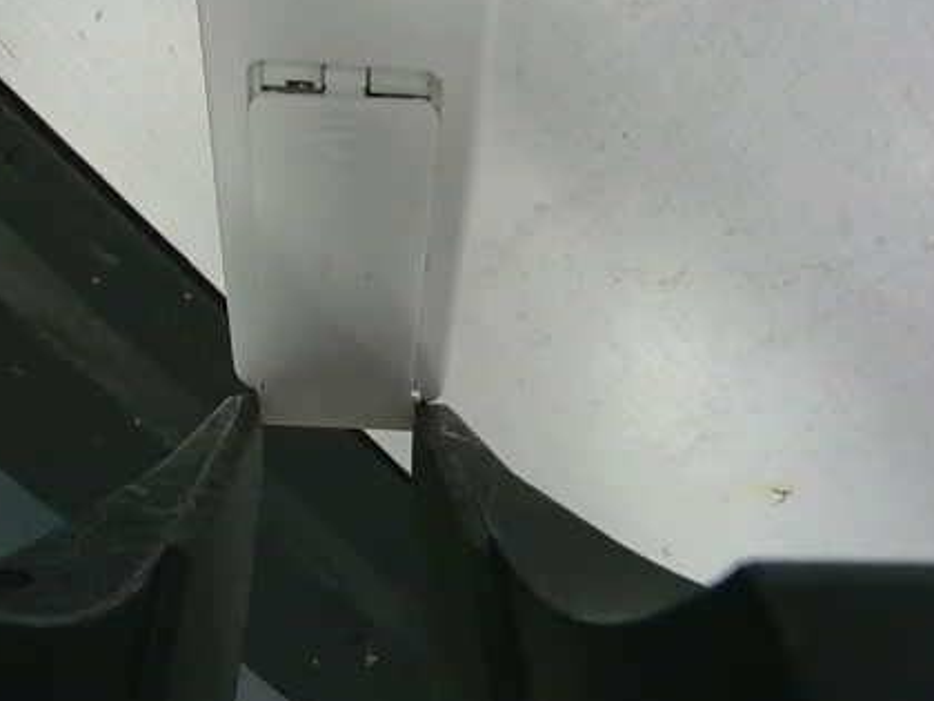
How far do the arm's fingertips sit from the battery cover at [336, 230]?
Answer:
33 mm
